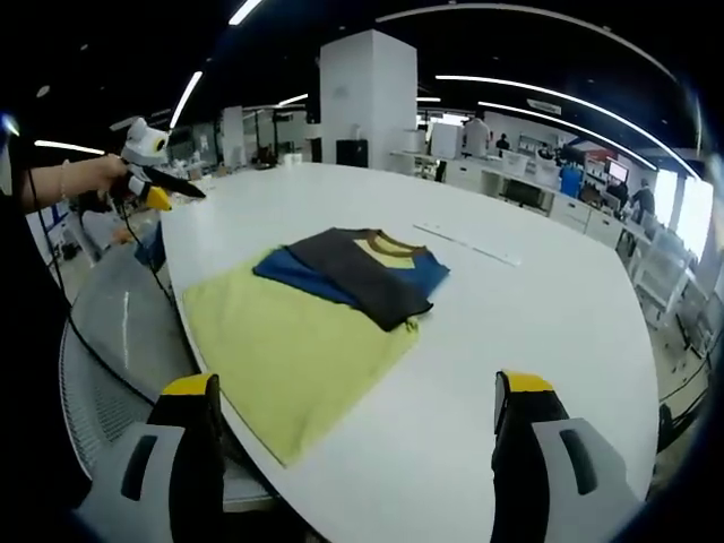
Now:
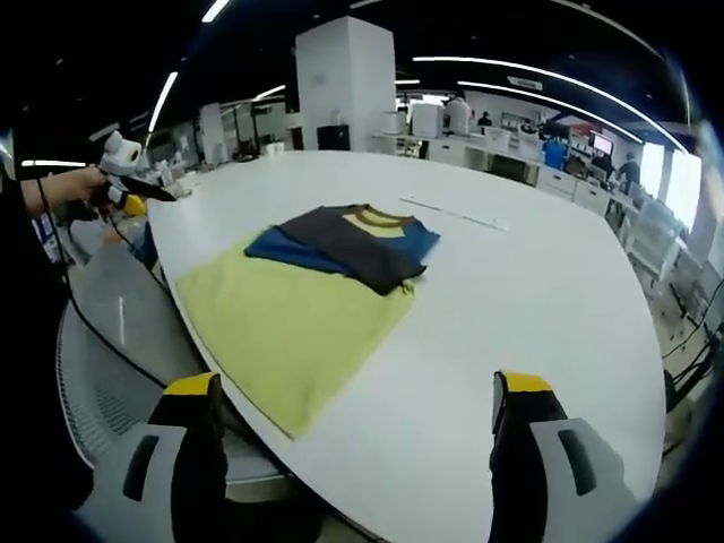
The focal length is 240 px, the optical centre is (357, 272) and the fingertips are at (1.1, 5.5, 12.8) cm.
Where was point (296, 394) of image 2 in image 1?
[293, 423]
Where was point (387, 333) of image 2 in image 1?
[387, 370]
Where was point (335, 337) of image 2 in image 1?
[335, 371]
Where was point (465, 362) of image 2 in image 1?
[467, 396]
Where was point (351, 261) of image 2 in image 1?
[358, 292]
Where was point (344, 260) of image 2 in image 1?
[351, 290]
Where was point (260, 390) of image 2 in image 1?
[259, 417]
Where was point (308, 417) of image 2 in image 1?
[301, 447]
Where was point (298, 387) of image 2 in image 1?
[295, 416]
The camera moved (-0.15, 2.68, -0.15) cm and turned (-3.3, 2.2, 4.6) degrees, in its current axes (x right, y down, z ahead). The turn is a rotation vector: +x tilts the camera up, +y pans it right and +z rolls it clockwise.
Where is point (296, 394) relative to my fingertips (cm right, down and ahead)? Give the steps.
Same point in image 1: (293, 423)
Lens distortion: too large to triangulate
Depth: about 21.0 cm
Right of the camera: about -6.0 cm
Down from the camera: about 12.0 cm
From the fingertips = (right, down, depth) - fingertips = (-6.0, 12.0, 21.0) - (1.1, 5.5, 12.8) = (-7.1, 6.5, 8.2) cm
Is that point where the fingertips would close? no
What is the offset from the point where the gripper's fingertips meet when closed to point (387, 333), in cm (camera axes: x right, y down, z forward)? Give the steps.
Same point in image 1: (387, 370)
Lens distortion: too large to triangulate
Depth: about 27.0 cm
Right of the camera: about 3.5 cm
Down from the camera: about 7.0 cm
From the fingertips = (right, down, depth) - fingertips = (3.5, 7.0, 27.0) - (1.1, 5.5, 12.8) = (2.4, 1.5, 14.2) cm
Is that point where the fingertips would close? no
